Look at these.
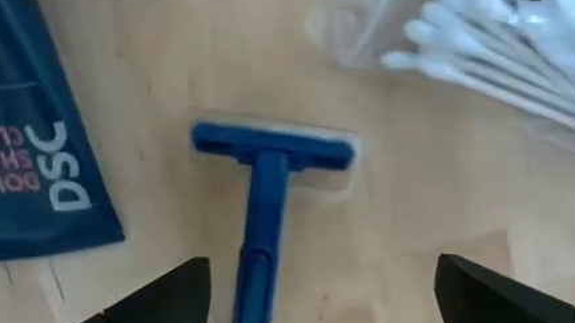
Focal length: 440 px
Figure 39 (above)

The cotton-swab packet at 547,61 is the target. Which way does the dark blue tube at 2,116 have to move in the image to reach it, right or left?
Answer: Right.
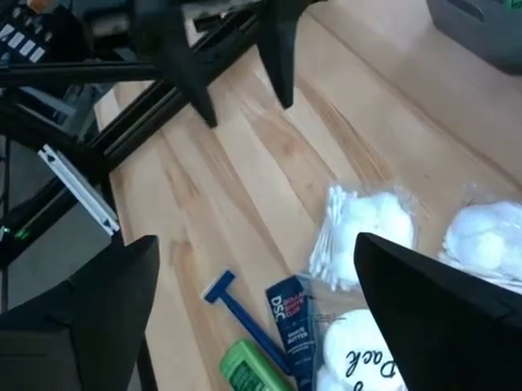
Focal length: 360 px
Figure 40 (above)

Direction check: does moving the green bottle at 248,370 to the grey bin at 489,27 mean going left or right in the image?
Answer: Right.
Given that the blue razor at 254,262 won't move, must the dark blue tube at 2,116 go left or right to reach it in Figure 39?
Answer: Right.
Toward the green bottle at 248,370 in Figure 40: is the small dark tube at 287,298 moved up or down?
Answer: Down.
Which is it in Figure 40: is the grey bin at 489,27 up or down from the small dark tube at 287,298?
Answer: Up.
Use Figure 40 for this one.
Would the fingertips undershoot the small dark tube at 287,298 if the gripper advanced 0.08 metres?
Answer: Yes.
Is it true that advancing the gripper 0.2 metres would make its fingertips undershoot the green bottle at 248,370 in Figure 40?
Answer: No.
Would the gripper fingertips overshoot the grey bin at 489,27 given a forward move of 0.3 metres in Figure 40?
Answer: Yes.
